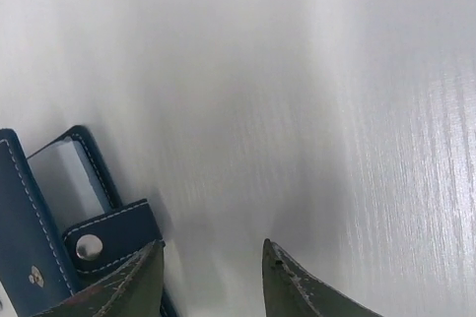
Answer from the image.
Quick one: is the navy card holder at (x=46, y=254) leftward of the tool tip? Reply YES or NO. YES.
The navy card holder is how far from the camera? 5.3 inches.
